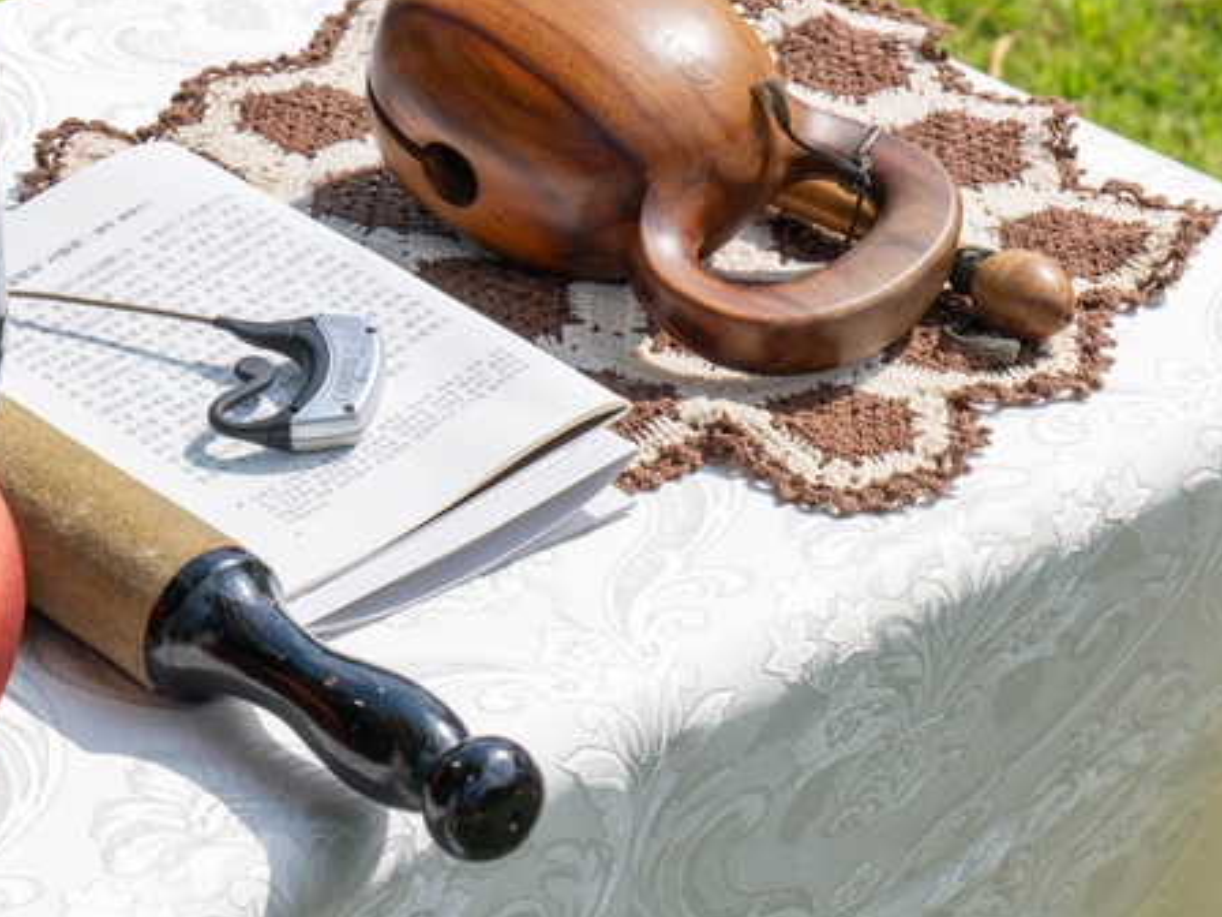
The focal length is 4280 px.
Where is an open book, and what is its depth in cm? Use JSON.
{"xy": [301, 514], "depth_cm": 127.4}
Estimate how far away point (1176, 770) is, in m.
1.43
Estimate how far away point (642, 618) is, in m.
1.26
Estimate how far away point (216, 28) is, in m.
1.60
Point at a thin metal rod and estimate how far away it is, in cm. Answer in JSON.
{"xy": [113, 304], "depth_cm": 135.9}
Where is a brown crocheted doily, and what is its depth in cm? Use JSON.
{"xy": [661, 377], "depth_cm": 136.8}
